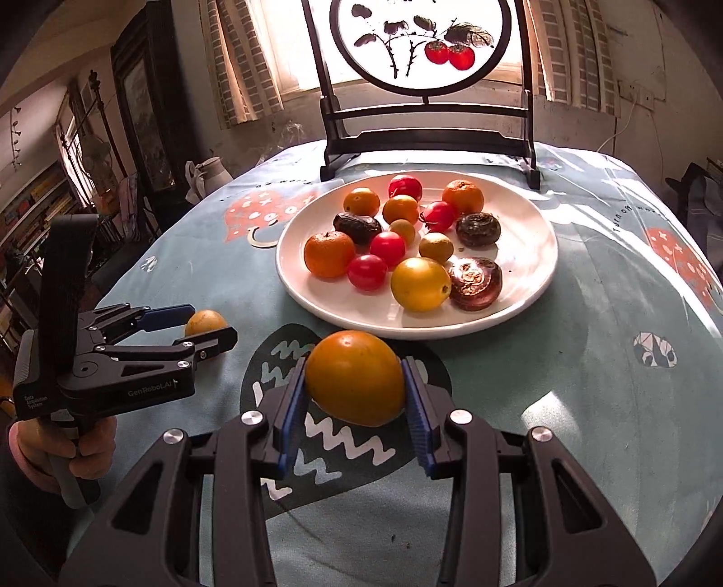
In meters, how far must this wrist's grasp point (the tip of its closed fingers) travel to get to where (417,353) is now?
0.062

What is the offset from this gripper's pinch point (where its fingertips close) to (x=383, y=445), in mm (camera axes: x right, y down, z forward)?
(13, 50, 13)

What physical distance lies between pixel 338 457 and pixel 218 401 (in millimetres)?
101

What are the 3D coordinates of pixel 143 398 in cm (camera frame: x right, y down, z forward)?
(-11.0, 5.3, 10.4)

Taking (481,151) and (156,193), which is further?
(156,193)

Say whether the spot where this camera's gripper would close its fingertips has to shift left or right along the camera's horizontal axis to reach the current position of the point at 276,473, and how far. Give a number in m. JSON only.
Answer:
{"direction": "left", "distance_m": 0.023}

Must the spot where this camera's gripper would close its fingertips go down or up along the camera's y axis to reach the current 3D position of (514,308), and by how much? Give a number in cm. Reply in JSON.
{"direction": "up", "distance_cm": 2.8}

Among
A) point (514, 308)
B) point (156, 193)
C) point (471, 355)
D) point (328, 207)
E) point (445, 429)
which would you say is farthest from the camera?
point (156, 193)

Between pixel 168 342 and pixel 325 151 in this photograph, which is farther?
pixel 325 151

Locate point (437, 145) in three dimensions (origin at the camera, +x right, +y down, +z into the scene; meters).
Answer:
(0.133, -0.252, 0.408)

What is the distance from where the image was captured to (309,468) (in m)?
0.137

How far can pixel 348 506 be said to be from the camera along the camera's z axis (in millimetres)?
118

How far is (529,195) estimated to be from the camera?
31.4 centimetres

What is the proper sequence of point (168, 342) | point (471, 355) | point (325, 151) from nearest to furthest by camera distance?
point (471, 355)
point (168, 342)
point (325, 151)

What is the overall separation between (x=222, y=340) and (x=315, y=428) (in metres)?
0.092

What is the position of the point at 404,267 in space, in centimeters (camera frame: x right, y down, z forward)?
(3.0, -1.8, 18.1)

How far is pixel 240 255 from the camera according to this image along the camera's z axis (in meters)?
0.309

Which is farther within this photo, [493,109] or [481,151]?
[481,151]

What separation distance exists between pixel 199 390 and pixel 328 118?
0.455 metres

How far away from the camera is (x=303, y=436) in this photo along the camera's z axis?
153 millimetres

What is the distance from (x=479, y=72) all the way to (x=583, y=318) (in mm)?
364

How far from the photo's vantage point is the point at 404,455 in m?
0.135

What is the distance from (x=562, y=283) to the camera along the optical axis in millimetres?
191

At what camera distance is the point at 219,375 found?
195mm

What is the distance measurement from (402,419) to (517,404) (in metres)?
0.070

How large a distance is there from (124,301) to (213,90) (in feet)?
3.619

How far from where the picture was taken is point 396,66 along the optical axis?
1.108 feet
